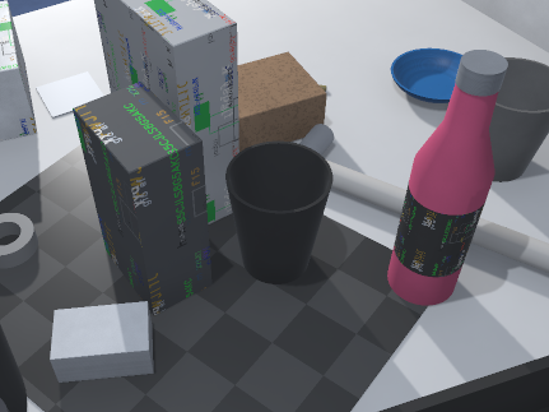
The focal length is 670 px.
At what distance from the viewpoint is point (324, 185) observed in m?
0.586

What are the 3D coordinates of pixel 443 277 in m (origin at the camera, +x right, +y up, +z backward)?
(0.142, -0.061, -0.585)

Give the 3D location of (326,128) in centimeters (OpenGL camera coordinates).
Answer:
(5.6, 8.4, -74.5)

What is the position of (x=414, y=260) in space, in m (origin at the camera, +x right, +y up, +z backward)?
(0.116, -0.046, -0.577)

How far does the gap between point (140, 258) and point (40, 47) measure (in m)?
0.490

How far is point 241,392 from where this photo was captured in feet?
1.782

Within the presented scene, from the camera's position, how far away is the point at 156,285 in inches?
22.34

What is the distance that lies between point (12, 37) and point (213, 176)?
31.5 centimetres

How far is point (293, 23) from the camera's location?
0.951 meters

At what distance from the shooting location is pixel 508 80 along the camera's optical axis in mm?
727

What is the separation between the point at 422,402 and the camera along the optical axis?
1.511 ft

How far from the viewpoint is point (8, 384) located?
0.475 m

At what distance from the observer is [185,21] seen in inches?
21.30

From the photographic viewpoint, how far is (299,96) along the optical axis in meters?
0.738
